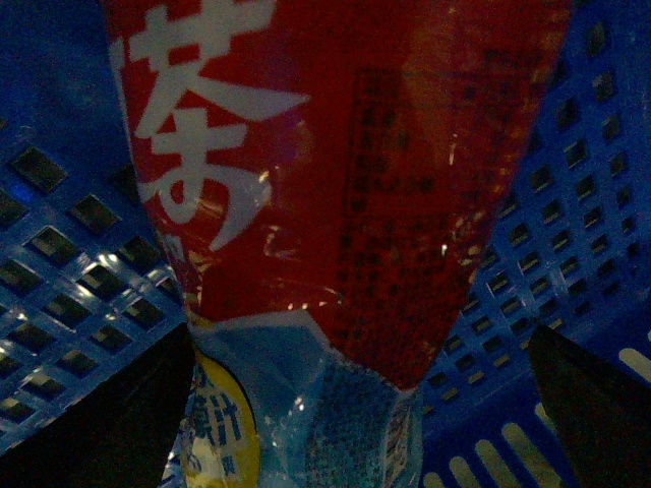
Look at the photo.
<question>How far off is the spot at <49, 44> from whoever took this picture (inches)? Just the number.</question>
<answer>3</answer>
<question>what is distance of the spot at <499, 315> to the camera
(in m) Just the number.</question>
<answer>0.16</answer>
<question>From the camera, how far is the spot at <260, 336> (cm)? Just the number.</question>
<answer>7</answer>
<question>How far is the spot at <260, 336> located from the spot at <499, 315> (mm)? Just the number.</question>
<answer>124</answer>
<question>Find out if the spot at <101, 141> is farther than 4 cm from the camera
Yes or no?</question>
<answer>yes</answer>
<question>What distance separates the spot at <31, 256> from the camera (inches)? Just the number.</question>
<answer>4</answer>
